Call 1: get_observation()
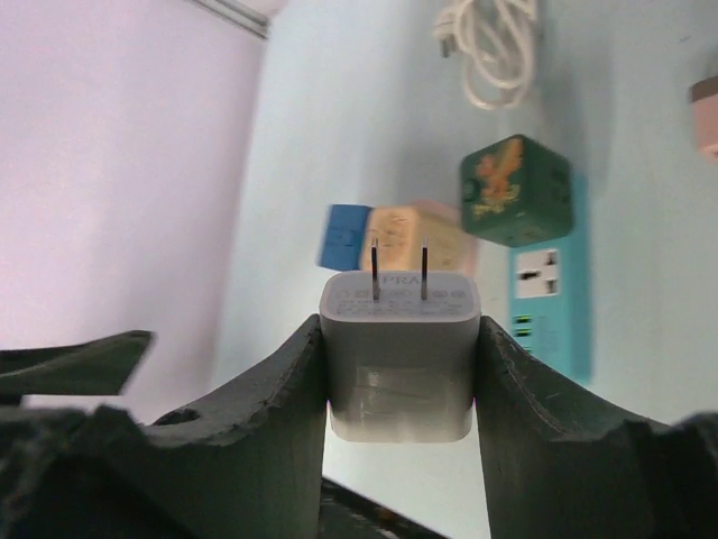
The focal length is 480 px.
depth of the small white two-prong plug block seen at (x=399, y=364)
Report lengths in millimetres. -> Approx. 126 millimetres
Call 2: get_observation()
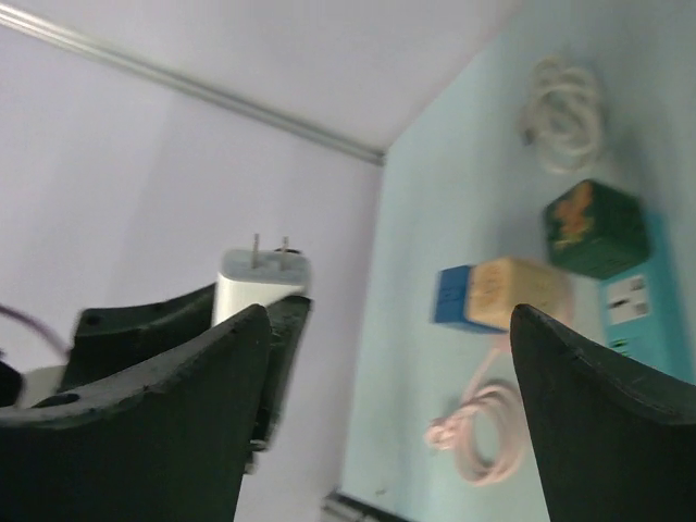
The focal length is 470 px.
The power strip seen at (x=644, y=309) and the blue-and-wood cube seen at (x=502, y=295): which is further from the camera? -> The blue-and-wood cube
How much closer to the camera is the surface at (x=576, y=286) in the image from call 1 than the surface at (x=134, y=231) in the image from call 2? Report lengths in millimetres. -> 553 millimetres
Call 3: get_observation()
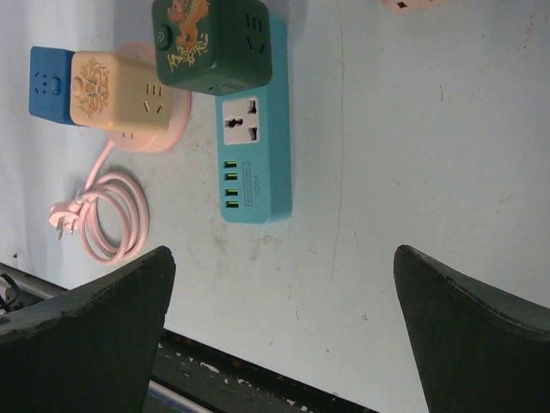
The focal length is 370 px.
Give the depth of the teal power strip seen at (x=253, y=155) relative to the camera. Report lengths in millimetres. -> Approx. 276 millimetres
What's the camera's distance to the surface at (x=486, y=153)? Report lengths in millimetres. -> Approx. 221 millimetres
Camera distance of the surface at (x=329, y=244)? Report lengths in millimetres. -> Approx. 283 millimetres
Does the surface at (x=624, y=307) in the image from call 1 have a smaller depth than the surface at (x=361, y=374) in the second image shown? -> Yes
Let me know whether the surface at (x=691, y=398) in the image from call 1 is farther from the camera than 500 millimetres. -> No
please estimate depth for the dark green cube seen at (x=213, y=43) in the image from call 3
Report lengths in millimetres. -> Approx. 212 millimetres
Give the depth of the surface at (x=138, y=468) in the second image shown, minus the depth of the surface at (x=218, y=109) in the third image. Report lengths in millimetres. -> -212 millimetres
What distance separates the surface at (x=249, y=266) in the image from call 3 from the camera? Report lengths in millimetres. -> Approx. 327 millimetres
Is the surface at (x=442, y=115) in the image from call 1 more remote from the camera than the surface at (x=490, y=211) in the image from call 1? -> Yes
